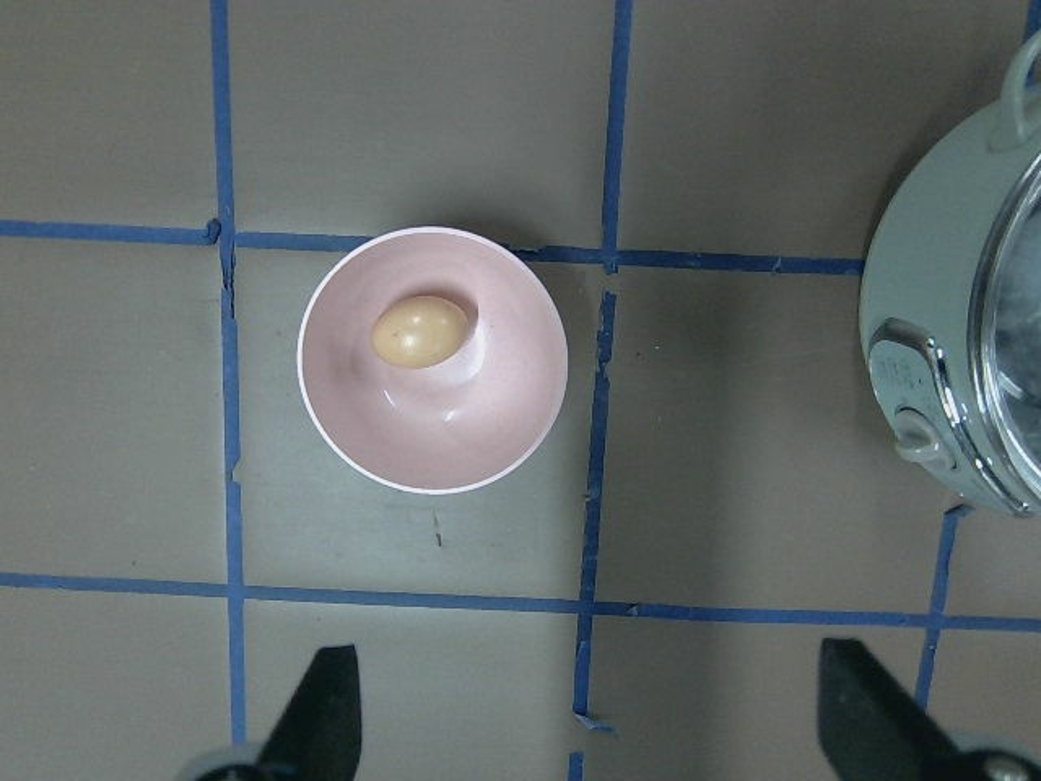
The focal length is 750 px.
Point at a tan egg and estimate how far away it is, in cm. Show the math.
Pixel: (420, 332)
Edge pixels: (371, 331), (467, 331)
Apparent size = 467 - 371 = 96 px
Actual size ≈ 5.7 cm
Depth = focal length · actual size / apparent size = 750 · 5.7 / 96 = 44.5 cm
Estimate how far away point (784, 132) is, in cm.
45.4
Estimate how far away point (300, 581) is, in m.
0.511
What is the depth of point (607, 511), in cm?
50.1
